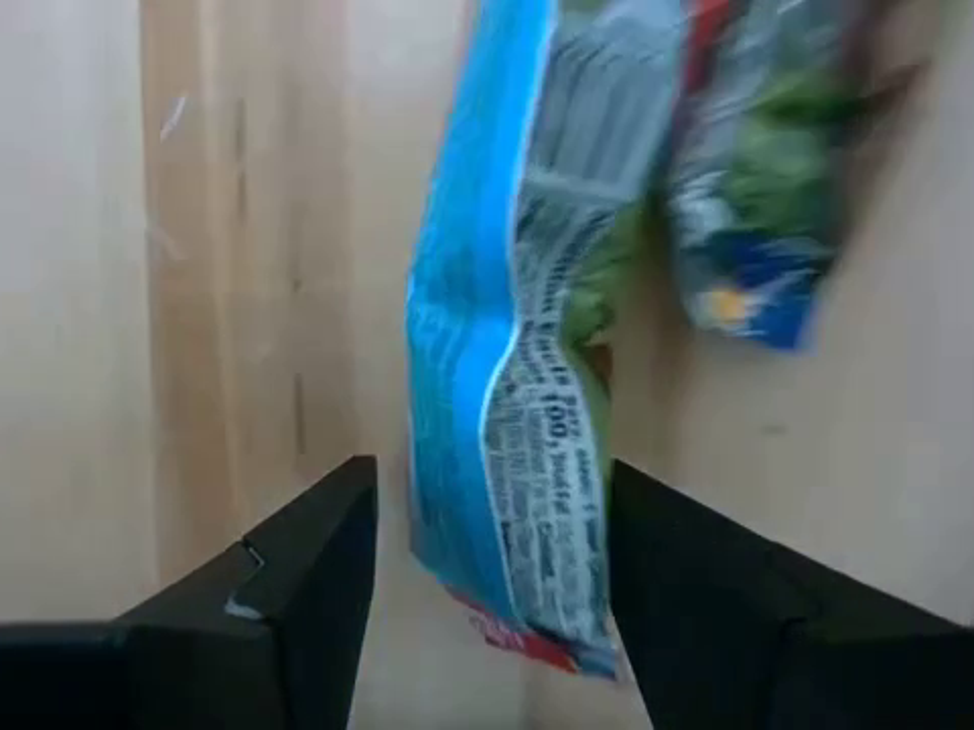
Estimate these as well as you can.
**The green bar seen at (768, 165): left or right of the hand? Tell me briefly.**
My answer: right.

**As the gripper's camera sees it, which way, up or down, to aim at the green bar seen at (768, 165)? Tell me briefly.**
Looks like up.

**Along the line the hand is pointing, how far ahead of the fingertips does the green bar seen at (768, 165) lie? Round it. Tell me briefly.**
1 centimetre.

